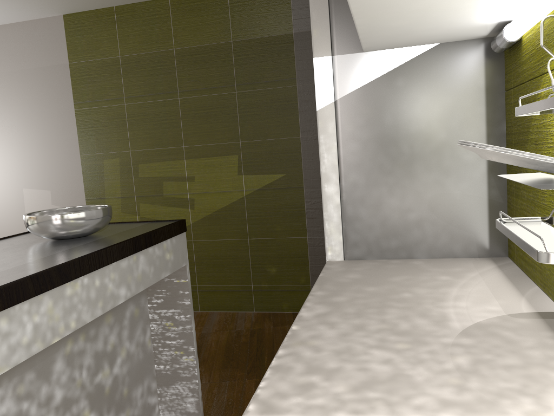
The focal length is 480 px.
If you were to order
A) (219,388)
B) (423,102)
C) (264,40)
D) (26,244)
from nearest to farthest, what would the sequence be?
(423,102) < (26,244) < (219,388) < (264,40)

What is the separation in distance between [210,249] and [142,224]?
88.2 inches

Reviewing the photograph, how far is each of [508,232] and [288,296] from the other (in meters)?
3.53

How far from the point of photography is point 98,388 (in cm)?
177

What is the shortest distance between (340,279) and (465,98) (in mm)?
549

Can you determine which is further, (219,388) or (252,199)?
(252,199)

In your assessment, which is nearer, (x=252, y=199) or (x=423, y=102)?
(x=423, y=102)

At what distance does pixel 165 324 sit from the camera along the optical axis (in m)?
2.14

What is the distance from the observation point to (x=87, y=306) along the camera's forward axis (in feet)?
4.62

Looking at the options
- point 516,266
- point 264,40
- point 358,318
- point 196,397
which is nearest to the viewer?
point 358,318

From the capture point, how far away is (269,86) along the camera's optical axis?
156 inches

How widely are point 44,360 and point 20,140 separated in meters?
3.69

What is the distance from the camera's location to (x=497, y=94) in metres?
1.18

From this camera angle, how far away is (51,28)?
14.3 ft

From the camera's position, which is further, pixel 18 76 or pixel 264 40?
pixel 18 76

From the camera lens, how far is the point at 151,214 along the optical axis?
4360 millimetres

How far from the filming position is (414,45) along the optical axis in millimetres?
1199

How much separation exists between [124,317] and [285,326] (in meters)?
2.07

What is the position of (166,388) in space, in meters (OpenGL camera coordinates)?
(-0.50, -0.82, -2.19)

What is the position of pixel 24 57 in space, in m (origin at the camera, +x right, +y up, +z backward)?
(-2.34, 1.39, -4.45)

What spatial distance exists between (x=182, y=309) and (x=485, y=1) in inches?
66.7

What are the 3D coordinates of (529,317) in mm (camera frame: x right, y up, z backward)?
(429, -185, -814)

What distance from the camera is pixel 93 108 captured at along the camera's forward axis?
435 cm
